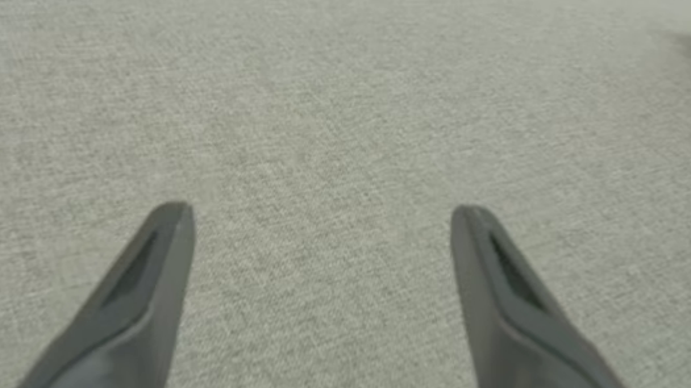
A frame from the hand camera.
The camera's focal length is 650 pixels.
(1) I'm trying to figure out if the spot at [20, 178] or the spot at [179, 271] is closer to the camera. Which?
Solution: The spot at [179, 271]
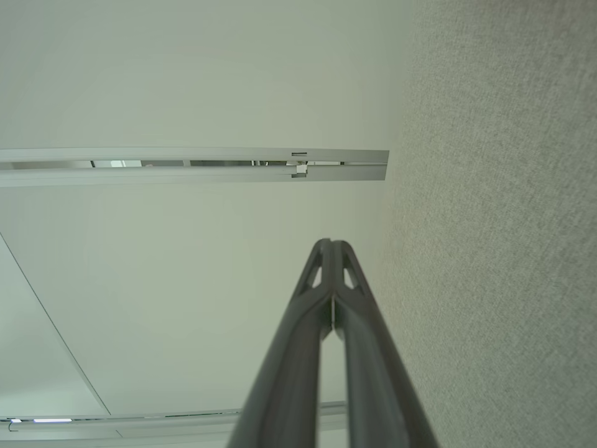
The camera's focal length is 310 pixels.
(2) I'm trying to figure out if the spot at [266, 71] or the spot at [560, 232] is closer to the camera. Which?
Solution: The spot at [560, 232]
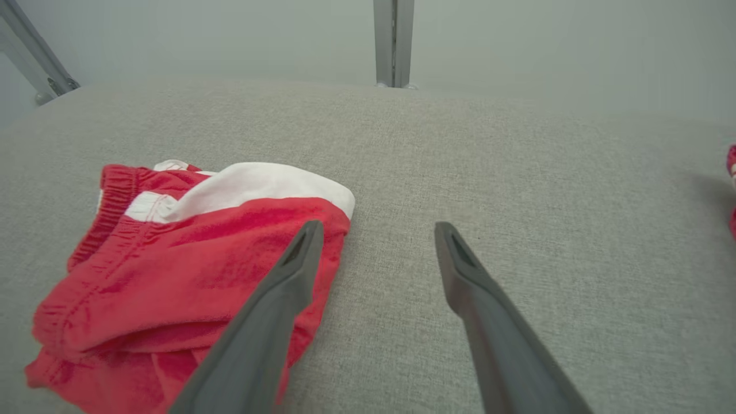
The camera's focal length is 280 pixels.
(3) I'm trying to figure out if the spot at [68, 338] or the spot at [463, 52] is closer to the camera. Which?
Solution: The spot at [68, 338]
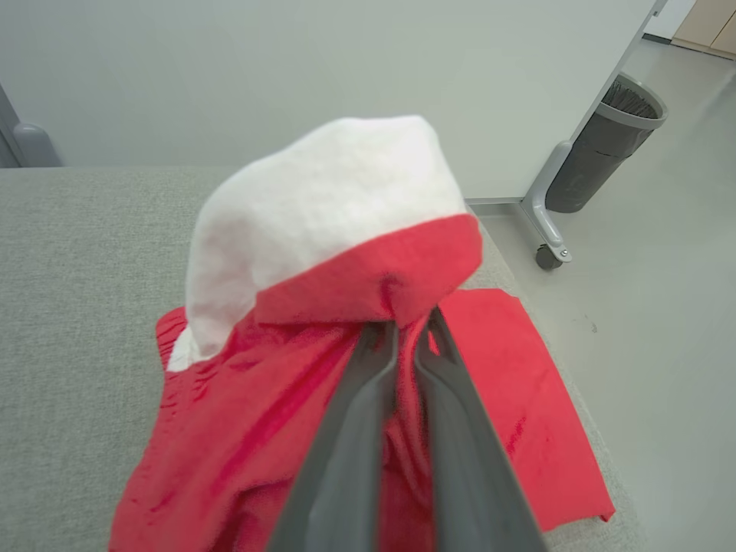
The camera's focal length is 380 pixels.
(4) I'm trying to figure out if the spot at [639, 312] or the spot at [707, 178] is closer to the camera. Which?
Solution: The spot at [639, 312]
